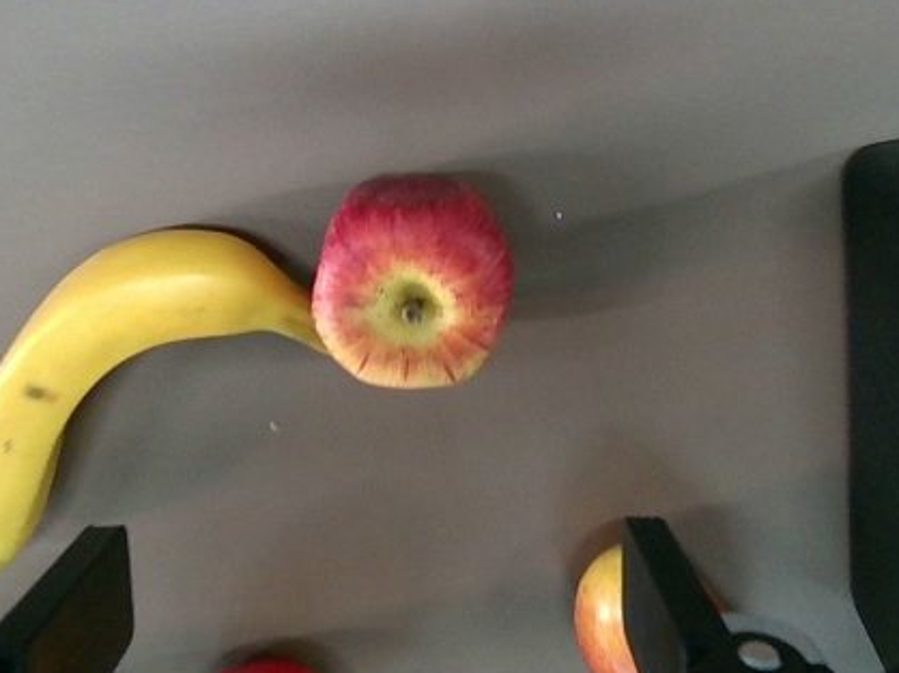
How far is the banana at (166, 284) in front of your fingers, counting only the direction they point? about 12.3 centimeters
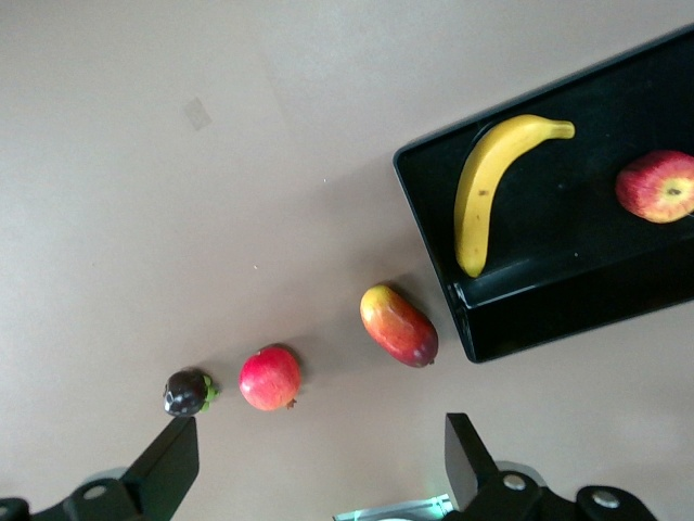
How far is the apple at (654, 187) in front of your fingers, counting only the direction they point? about 25.8 centimeters
